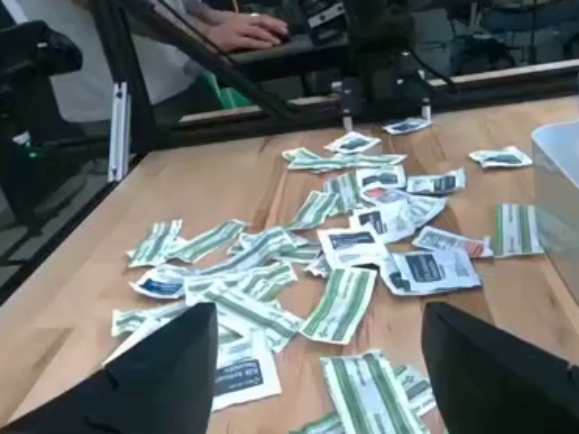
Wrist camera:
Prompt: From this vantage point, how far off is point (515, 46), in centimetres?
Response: approximately 303.3 cm

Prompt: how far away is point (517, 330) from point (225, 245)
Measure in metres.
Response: approximately 0.250 m

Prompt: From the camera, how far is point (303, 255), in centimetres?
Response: approximately 41.9 cm

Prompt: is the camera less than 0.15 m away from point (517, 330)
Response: no

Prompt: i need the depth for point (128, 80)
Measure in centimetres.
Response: approximately 71.8 cm

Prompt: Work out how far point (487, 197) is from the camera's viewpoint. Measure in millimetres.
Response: approximately 462 mm

